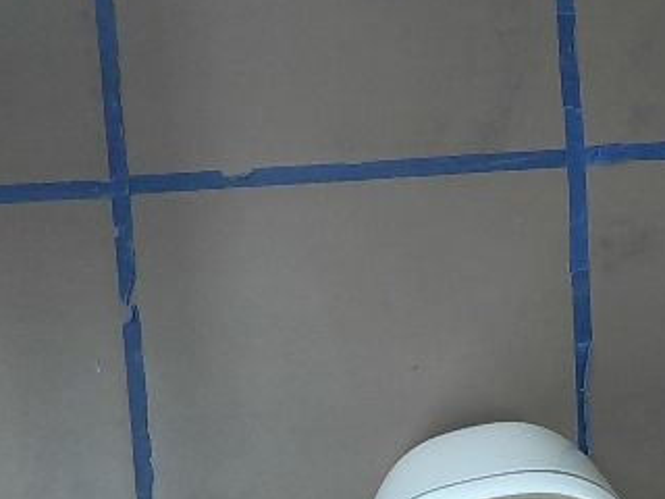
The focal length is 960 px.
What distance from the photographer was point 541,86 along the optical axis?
0.503 metres

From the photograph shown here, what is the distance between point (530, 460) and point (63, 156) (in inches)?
11.50

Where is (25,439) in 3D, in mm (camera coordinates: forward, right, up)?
(546, -164, -103)

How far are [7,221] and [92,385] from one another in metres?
0.098

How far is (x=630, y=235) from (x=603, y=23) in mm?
114

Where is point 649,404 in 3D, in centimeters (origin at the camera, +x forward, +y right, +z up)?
(51.1, 17.4, -8.6)

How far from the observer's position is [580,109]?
502 mm

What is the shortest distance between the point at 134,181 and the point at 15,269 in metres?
0.079

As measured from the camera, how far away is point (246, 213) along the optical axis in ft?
1.721

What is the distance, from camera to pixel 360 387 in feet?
1.728

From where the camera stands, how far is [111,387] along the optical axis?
1.770ft

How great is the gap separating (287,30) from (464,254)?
0.493 ft

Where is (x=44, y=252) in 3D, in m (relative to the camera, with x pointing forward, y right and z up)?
(0.536, -0.151, -0.002)

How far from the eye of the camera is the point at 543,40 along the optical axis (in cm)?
50.1

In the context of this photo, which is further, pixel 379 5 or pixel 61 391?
pixel 61 391

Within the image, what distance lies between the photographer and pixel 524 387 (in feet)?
1.697

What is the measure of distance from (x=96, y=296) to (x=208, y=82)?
129 millimetres

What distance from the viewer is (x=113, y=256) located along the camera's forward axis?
53.3 cm

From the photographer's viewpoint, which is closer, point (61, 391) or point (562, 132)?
point (562, 132)

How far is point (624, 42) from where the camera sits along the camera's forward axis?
0.497 meters
